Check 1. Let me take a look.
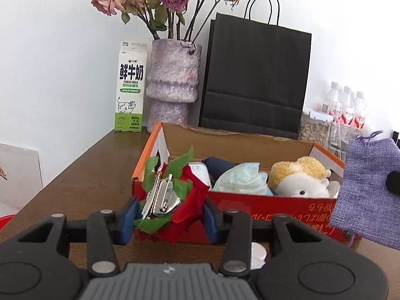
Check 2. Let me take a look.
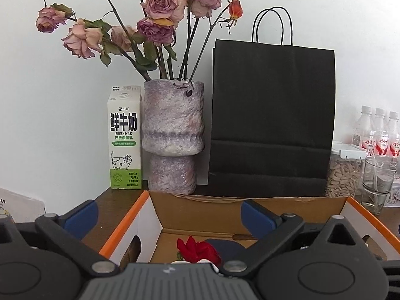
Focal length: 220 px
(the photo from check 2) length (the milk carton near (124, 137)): 0.232 m
